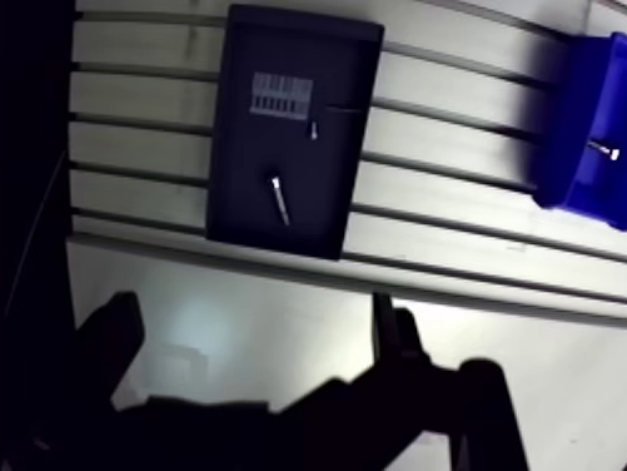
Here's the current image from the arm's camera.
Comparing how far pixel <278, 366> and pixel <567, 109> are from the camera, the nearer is pixel <567, 109>.
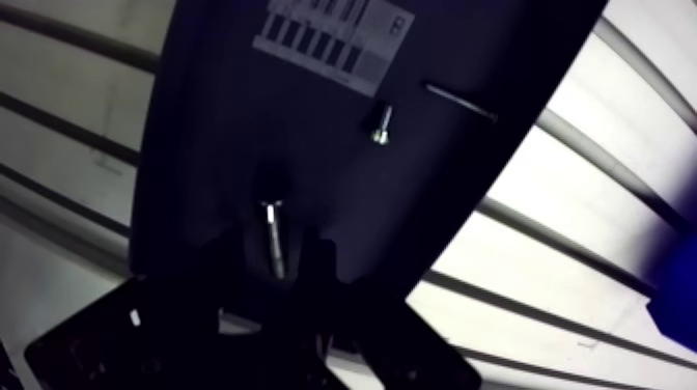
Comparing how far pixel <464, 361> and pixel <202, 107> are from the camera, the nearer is pixel <464, 361>.
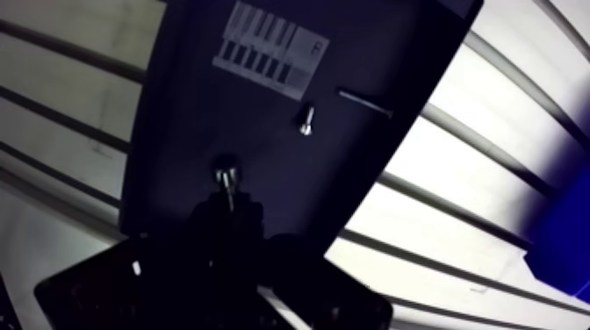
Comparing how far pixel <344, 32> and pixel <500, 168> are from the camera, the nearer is pixel <344, 32>.
